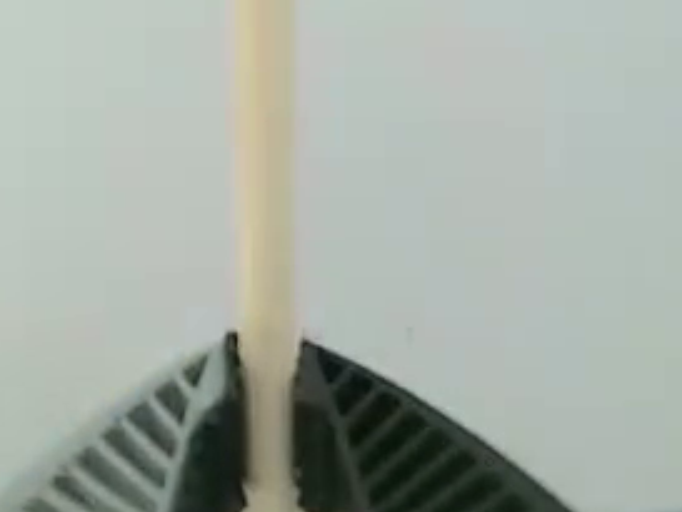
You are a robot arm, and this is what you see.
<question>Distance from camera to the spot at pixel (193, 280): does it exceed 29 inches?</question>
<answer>no</answer>
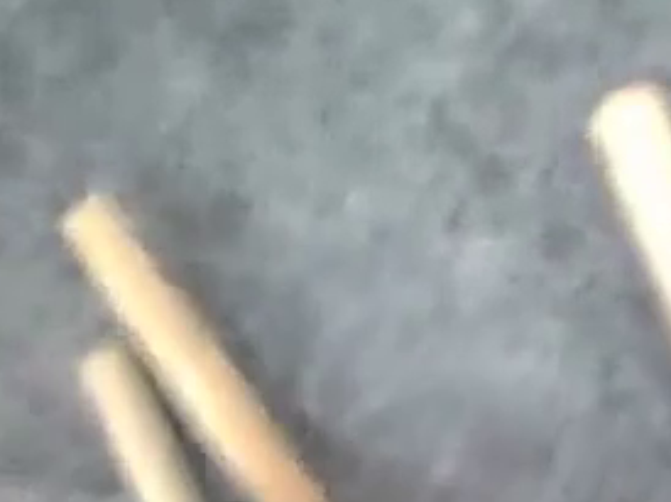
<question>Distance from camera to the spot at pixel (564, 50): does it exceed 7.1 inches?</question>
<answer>no</answer>
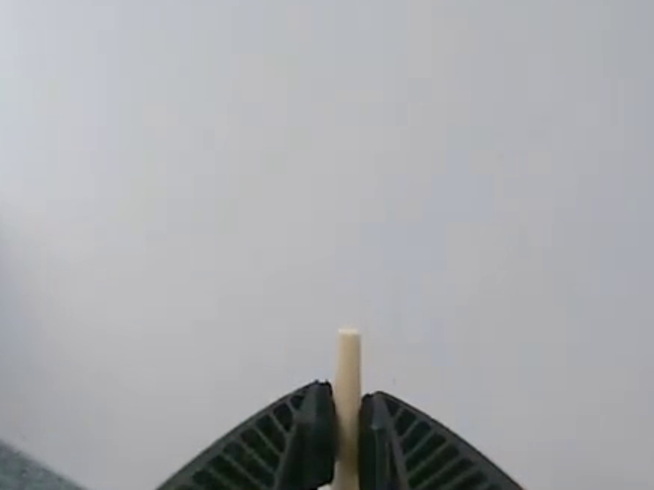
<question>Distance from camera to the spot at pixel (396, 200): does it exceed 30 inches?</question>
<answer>no</answer>
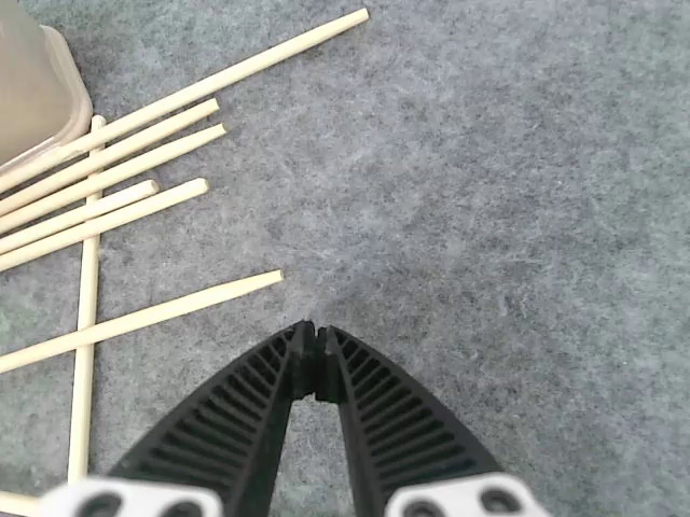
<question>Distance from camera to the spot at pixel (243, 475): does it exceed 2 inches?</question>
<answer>yes</answer>
